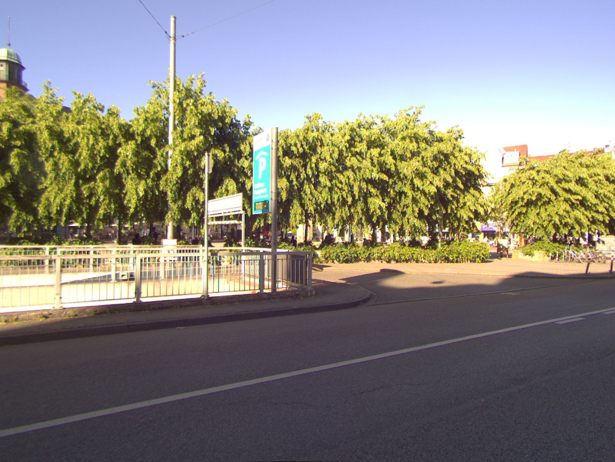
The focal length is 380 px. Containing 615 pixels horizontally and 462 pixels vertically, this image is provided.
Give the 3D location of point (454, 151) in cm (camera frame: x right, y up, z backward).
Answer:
(766, 399, -2021)

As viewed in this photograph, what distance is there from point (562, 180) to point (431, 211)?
10.1 m

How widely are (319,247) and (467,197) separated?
8.52 metres

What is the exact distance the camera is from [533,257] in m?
24.3

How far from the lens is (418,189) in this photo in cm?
1993

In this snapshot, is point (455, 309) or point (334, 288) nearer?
point (455, 309)

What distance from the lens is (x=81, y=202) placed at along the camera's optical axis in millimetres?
15508

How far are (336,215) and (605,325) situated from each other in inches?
500

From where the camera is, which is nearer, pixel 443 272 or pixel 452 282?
pixel 452 282

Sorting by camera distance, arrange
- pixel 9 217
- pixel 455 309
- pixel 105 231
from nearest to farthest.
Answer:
pixel 455 309 < pixel 9 217 < pixel 105 231

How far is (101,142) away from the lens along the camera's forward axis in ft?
51.0

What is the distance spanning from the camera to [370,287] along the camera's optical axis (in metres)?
11.3

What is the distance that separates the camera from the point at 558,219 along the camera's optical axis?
23828 millimetres

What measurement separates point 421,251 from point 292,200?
26.5ft

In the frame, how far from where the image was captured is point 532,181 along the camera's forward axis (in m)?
25.1

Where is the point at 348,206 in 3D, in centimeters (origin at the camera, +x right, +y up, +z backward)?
(209, 119, -1953)

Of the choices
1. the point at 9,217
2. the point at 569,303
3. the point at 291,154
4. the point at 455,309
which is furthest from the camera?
the point at 291,154

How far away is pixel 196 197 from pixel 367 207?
9162mm

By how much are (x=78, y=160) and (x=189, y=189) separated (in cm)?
456

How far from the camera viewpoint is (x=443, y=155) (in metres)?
20.2

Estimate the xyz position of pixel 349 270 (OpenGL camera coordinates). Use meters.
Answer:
(1.75, -1.57, -15.82)

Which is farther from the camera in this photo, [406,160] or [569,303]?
[406,160]

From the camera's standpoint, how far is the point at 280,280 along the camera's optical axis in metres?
10.5
